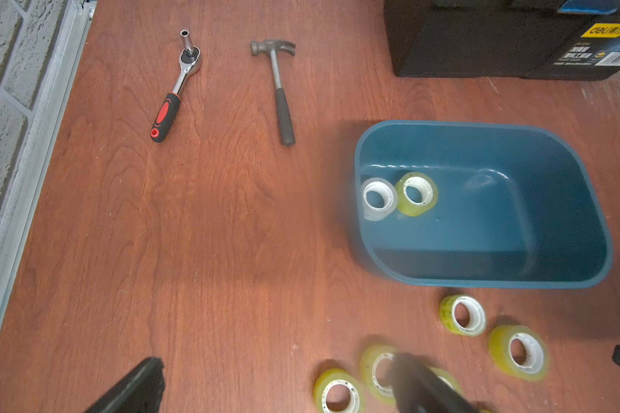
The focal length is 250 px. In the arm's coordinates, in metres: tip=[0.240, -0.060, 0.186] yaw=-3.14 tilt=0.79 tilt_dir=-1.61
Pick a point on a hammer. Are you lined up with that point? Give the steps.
Hammer: at (271, 46)
Where the gripper would land if it went straight down: (273, 330)
Offset right in the picture: about -0.006 m
Offset up in the picture: about 0.370 m
Picture right, in the arm's axes = (cos(yaw), sin(yaw)) = (cos(-3.14), sin(-3.14)) = (-1.000, -0.002)
Picture up, in the arm's axes = (-sin(yaw), cos(yaw)) = (0.002, -1.000)
Move = offset right * picture right + offset up * picture up = -0.006 * (-1.000, -0.002) + 0.370 * (0.002, -1.000) = (0.007, -0.370) m
Target = tip + move = (0.240, -0.060) + (0.007, -0.370) = (0.247, -0.430) m
Distance to move = sqrt(0.007^2 + (-0.370)^2) = 0.370 m
Lined up (within 0.02 m)? 0.370 >= 0.02, so no
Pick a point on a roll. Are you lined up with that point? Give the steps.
Roll: at (414, 179)
Where the gripper would land if it went straight down: (273, 330)
Offset right in the picture: about 0.170 m
Offset up in the picture: about 0.161 m
Picture right, in the arm's axes = (cos(yaw), sin(yaw)) = (cos(-3.14), sin(-3.14)) = (-1.000, -0.002)
Picture up, in the arm's axes = (-sin(yaw), cos(yaw)) = (0.002, -1.000)
Move = offset right * picture right + offset up * picture up = 0.170 * (-1.000, -0.002) + 0.161 * (0.002, -1.000) = (-0.170, -0.161) m
Target = tip + move = (0.240, -0.060) + (-0.170, -0.161) = (0.070, -0.221) m
Distance to move = sqrt((-0.170)^2 + (-0.161)^2) = 0.234 m
Lined up (within 0.02 m)? 0.234 >= 0.02, so no
